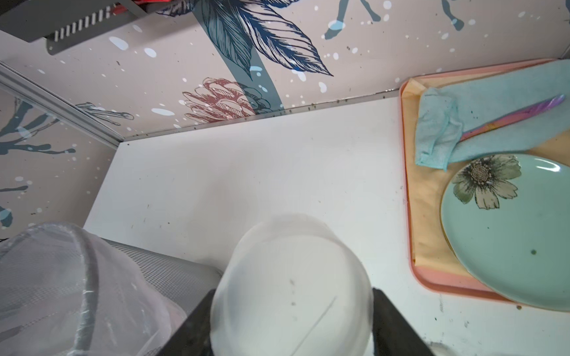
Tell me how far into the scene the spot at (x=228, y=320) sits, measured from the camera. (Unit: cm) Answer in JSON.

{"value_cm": 8.1}

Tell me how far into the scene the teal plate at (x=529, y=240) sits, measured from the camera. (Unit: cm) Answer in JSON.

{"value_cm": 29.1}

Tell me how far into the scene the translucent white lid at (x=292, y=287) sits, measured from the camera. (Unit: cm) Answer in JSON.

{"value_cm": 8.3}

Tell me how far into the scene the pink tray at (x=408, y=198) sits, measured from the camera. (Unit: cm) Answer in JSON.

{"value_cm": 36.8}

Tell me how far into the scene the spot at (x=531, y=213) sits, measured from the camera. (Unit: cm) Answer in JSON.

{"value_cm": 30.0}

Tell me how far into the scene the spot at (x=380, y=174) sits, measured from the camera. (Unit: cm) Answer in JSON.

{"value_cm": 41.4}

